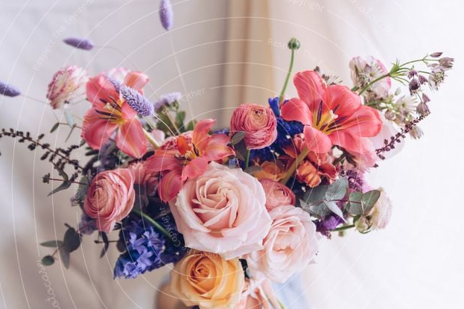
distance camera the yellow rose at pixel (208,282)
70.2 centimeters
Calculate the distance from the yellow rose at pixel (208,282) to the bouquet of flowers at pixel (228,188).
9.9 centimeters
